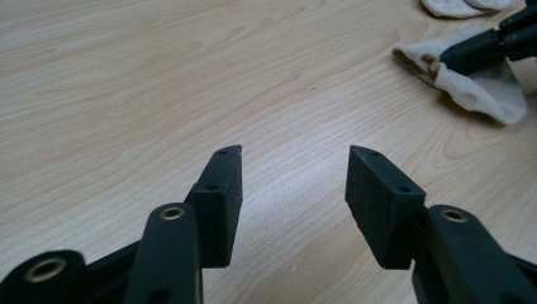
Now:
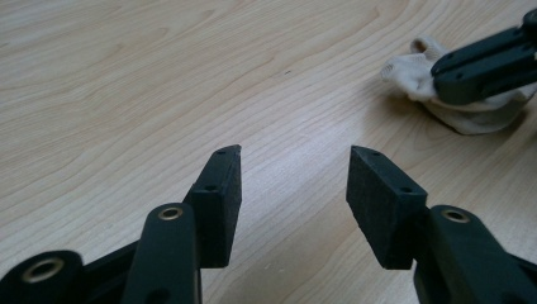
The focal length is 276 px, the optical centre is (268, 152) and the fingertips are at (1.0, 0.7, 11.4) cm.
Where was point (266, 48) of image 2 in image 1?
[293, 65]
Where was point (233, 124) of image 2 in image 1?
[262, 135]
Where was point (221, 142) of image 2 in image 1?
[250, 150]
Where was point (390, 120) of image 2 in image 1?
[410, 139]
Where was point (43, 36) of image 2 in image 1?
[87, 43]
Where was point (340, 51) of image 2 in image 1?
[362, 71]
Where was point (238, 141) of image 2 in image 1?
[267, 150]
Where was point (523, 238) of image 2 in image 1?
out of view
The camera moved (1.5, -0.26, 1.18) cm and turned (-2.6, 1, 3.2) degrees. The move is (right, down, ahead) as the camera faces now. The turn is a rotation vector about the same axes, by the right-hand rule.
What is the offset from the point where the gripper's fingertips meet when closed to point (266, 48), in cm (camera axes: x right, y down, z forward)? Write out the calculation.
In image 1: (293, 65)
Lens distortion: small
With the camera's turn undone = (293, 65) rotated by (2.6, -1, -3.2) degrees = (283, 50)
Shift in x = 283 - 266 = 17 px
Pixels from centre = 283 - 268 = 15 px
Depth = (focal length * move right - pixels from centre * move ahead) / shift = (276 * 1.5 - 15 * 1.18) / 17 = (414 - 17.7) / 17 = 396.3 / 17 = 23.3 cm
Right of the camera = (x - centre x) * depth / focal length = (266 - 268) * 23.3 / 276 = -0.2 cm
Down from the camera = (y - centre y) * depth / focal length = (48 - 152) * 23.3 / 276 = -8.8 cm
From the fingertips = (right, down, depth) - fingertips = (-0.2, -8.8, 23.3) - (1.0, 0.7, 11.4) = (-1.2, -9.5, 11.9) cm
If I closed now, would that point be between the fingertips? no
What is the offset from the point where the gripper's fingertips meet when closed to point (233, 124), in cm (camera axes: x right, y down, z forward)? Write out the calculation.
In image 1: (262, 135)
Lens distortion: small
With the camera's turn undone = (262, 135) rotated by (2.6, -1, -3.2) degrees = (256, 123)
Shift in x = 256 - 233 = 23 px
Pixels from centre = 256 - 268 = -12 px
Depth = (focal length * move right - pixels from centre * move ahead) / shift = (276 * 1.5 - (-12) * 1.18) / 23 = (414 - (-14.16)) / 23 = 428.16 / 23 = 18.6 cm
Right of the camera = (x - centre x) * depth / focal length = (233 - 268) * 18.6 / 276 = -2.4 cm
Down from the camera = (y - centre y) * depth / focal length = (124 - 152) * 18.6 / 276 = -1.9 cm
From the fingertips = (right, down, depth) - fingertips = (-2.4, -1.9, 18.6) - (1.0, 0.7, 11.4) = (-3.4, -2.6, 7.2) cm
If I closed now, would that point be between the fingertips? no
